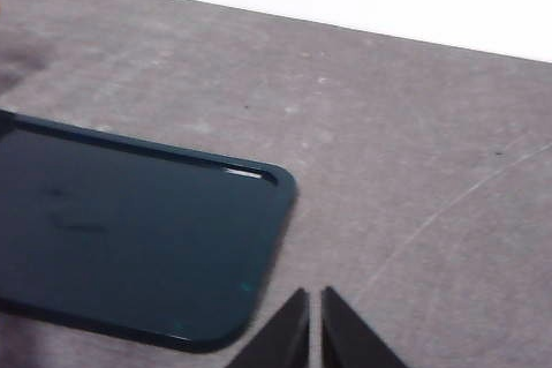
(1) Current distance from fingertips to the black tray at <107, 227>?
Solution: 8.5 inches
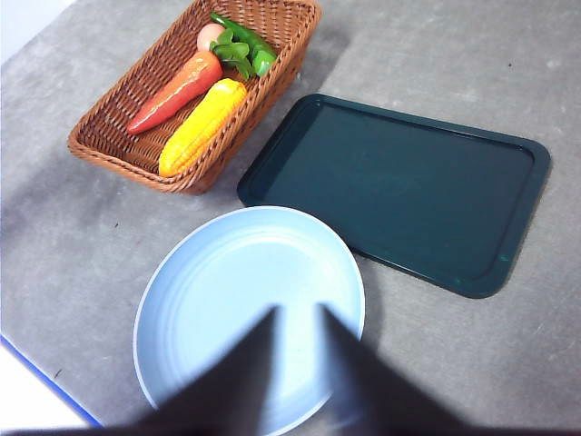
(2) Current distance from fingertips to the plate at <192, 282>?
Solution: 11.3 inches
